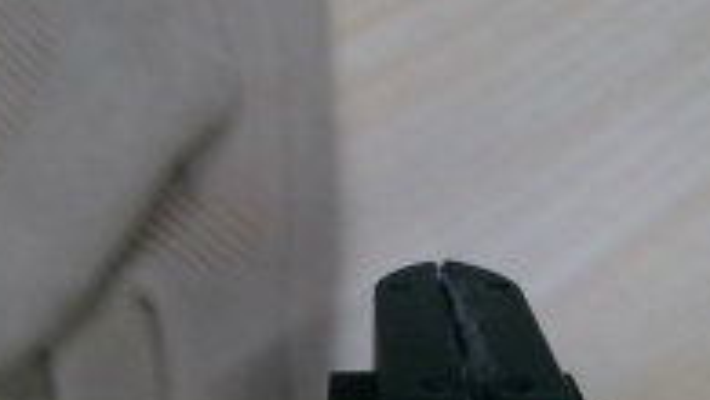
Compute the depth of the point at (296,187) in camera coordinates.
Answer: about 16.8 cm
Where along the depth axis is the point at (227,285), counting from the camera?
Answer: about 15.6 cm
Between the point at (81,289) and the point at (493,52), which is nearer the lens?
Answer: the point at (81,289)
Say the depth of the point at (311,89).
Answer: about 18.2 cm
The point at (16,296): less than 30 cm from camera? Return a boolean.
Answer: true
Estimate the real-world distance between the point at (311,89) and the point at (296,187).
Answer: about 2.6 cm
